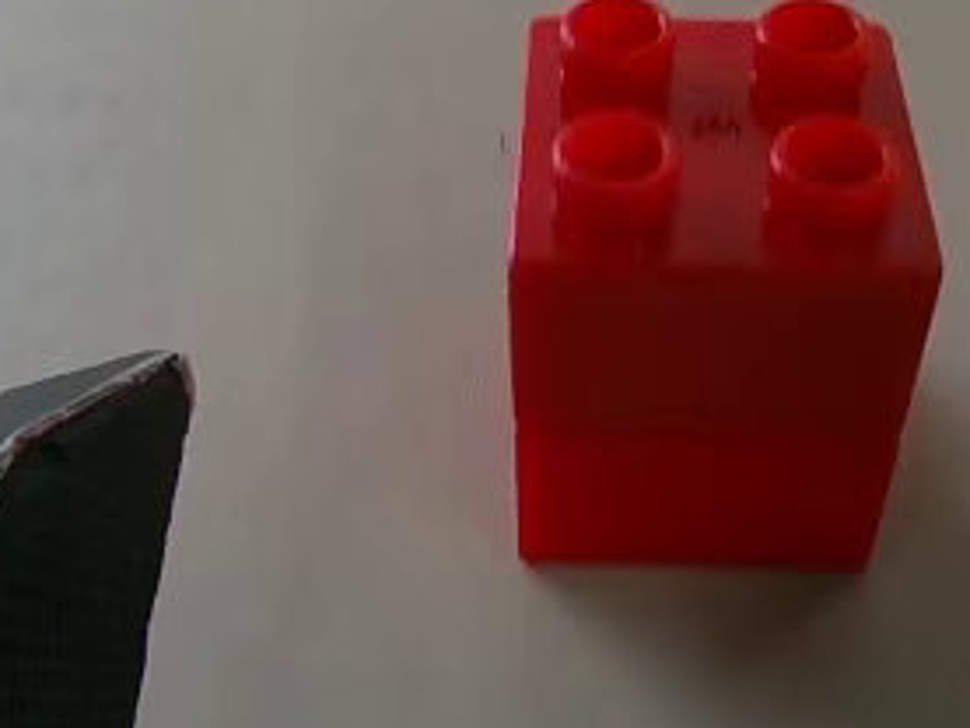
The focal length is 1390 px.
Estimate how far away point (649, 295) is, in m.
0.105
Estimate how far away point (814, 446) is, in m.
0.116
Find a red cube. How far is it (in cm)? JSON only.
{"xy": [719, 285], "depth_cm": 10.5}
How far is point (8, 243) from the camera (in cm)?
15.9
